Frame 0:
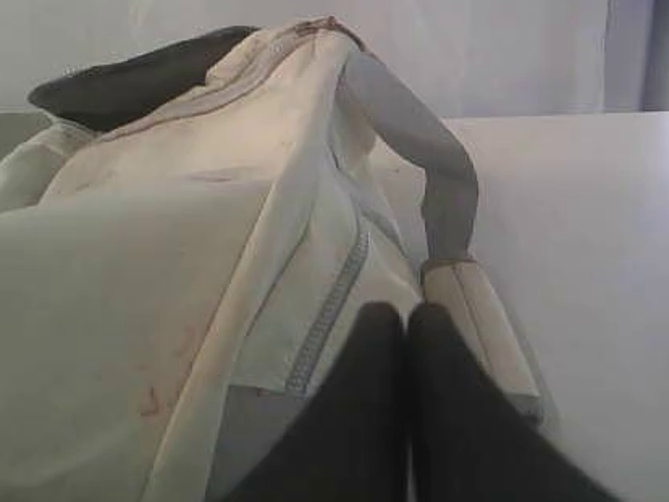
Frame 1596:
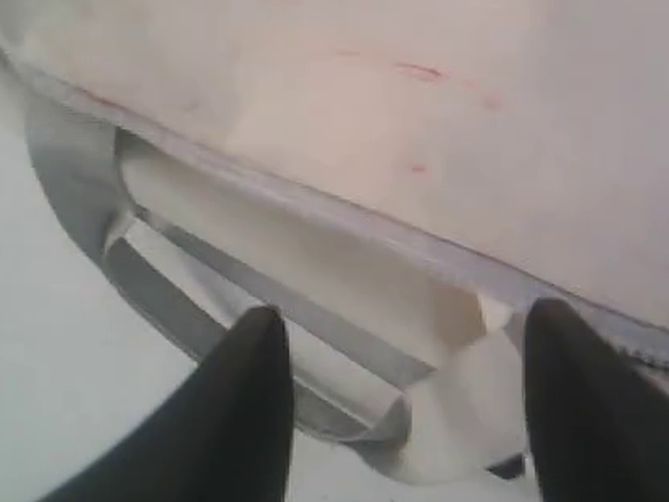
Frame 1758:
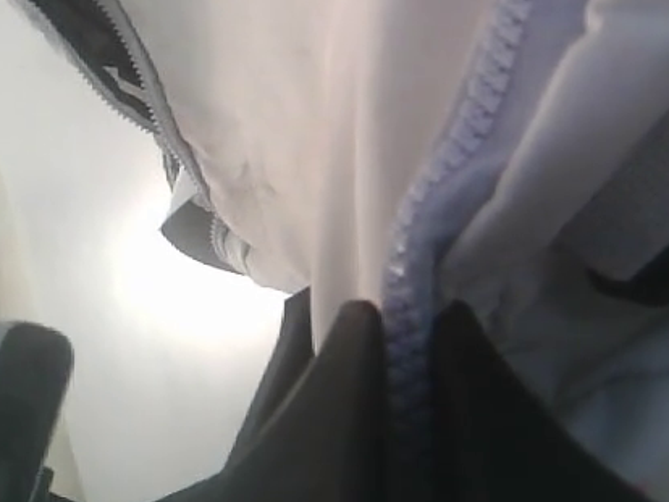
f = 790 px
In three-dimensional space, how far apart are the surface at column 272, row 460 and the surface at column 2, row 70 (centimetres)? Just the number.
102
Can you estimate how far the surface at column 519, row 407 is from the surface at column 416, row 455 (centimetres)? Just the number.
2
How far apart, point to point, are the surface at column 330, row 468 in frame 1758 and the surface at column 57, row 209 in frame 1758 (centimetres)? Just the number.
88
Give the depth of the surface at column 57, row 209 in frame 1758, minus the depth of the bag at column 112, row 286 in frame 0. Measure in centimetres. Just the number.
63
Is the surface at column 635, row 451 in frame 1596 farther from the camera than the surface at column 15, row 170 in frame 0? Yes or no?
No
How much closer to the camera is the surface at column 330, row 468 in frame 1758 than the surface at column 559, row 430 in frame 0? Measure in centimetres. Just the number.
30
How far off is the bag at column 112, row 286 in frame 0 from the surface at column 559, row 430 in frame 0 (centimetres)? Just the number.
22
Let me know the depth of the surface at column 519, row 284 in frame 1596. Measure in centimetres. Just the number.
19
